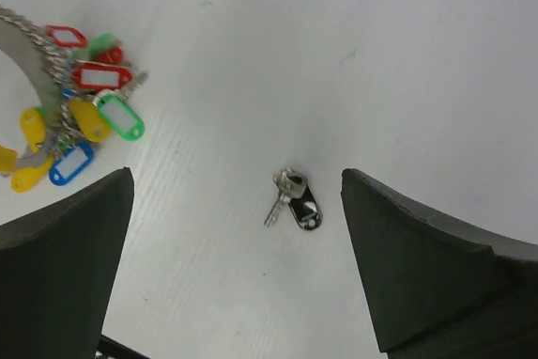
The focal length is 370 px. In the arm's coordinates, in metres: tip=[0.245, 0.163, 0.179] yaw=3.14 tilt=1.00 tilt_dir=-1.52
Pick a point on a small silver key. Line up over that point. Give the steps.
Small silver key: pixel (292, 184)
Going straight down, the gripper lands at: (256, 175)
Gap right in the picture ≈ 0.030 m
Gap up in the picture ≈ -0.008 m
Picture right, in the arm's axes = (cos(yaw), sin(yaw)) = (cos(3.14), sin(3.14)) = (-1.000, 0.002)
Picture up, in the arm's axes = (-sin(yaw), cos(yaw)) = (-0.002, -1.000)
Move = gap right × picture right + gap up × picture up = 0.030 × (-1.000, 0.002) + (-0.008) × (-0.002, -1.000) = (-0.030, 0.008) m
Target = tip + move = (0.245, 0.163) + (-0.030, 0.008) = (0.215, 0.171) m
Distance to move = √((-0.030)² + 0.008²) = 0.031 m
Already lined up (within 0.02 m)? 0.031 ≥ 0.02, so no
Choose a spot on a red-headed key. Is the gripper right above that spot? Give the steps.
Red-headed key: pixel (92, 76)
Going straight down, the gripper lands at: (256, 175)
Gap right in the picture ≈ -0.135 m
Gap up in the picture ≈ 0.083 m
Picture right, in the arm's axes = (cos(yaw), sin(yaw)) = (cos(3.14), sin(3.14)) = (-1.000, 0.002)
Picture up, in the arm's axes = (-sin(yaw), cos(yaw)) = (-0.002, -1.000)
Move = gap right × picture right + gap up × picture up = -0.135 × (-1.000, 0.002) + 0.083 × (-0.002, -1.000) = (0.135, -0.083) m
Target = tip + move = (0.245, 0.163) + (0.135, -0.083) = (0.380, 0.080) m
Distance to move = √(0.135² + (-0.083)²) = 0.158 m
Lined up (within 0.02 m)? 0.158 ≥ 0.02, so no
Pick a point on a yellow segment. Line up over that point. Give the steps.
Yellow segment: pixel (96, 129)
Going straight down, the gripper lands at: (256, 175)
Gap right in the picture ≈ -0.139 m
Gap up in the picture ≈ 0.041 m
Picture right, in the arm's axes = (cos(yaw), sin(yaw)) = (cos(3.14), sin(3.14)) = (-1.000, 0.002)
Picture up, in the arm's axes = (-sin(yaw), cos(yaw)) = (-0.002, -1.000)
Move = gap right × picture right + gap up × picture up = -0.139 × (-1.000, 0.002) + 0.041 × (-0.002, -1.000) = (0.139, -0.041) m
Target = tip + move = (0.245, 0.163) + (0.139, -0.041) = (0.384, 0.122) m
Distance to move = √(0.139² + (-0.041)²) = 0.145 m
Already lined up (within 0.02 m)? 0.145 ≥ 0.02, so no
